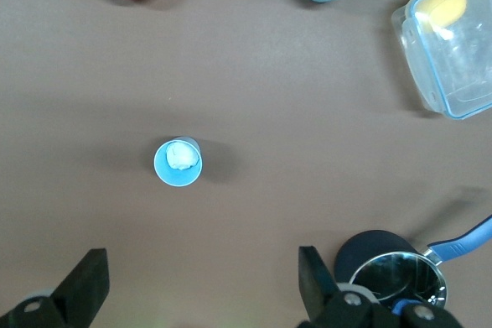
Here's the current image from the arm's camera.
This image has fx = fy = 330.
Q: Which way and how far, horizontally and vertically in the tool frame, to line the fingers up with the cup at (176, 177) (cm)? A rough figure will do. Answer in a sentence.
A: The sideways and vertical offset from the gripper's axis to the cup at (176, 177) is 7 cm to the left and 6 cm down.
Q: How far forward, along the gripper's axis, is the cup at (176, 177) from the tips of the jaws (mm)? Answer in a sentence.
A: The cup at (176, 177) lies ahead of the gripper tips, along the gripper axis, by 393 mm.
